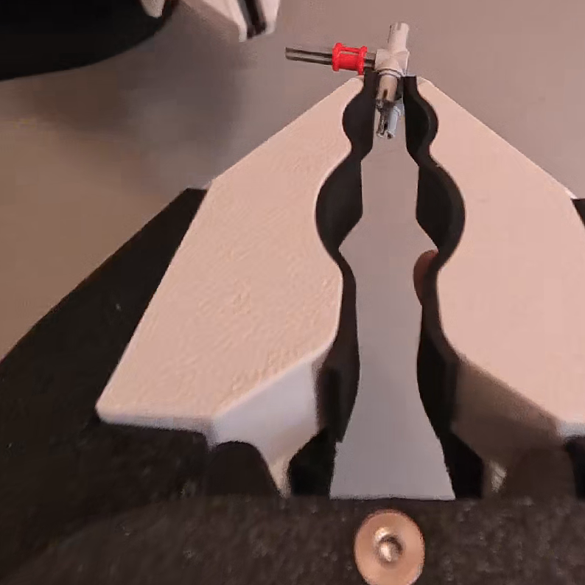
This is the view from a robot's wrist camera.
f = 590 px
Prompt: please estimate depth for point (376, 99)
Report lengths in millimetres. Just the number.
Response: 135

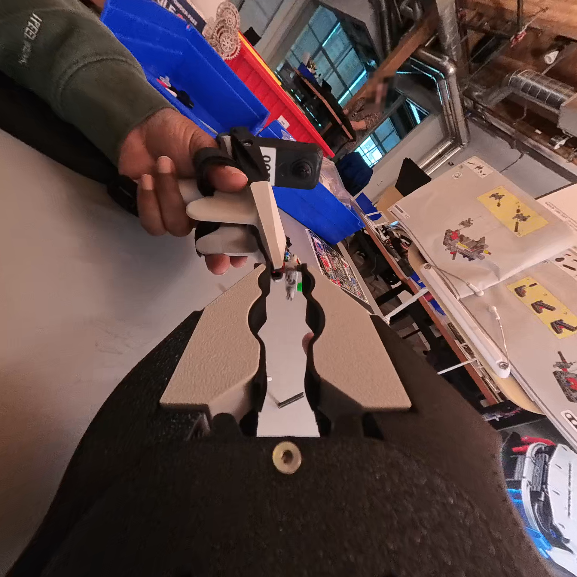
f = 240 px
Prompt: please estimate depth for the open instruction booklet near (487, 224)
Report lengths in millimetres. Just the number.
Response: 430

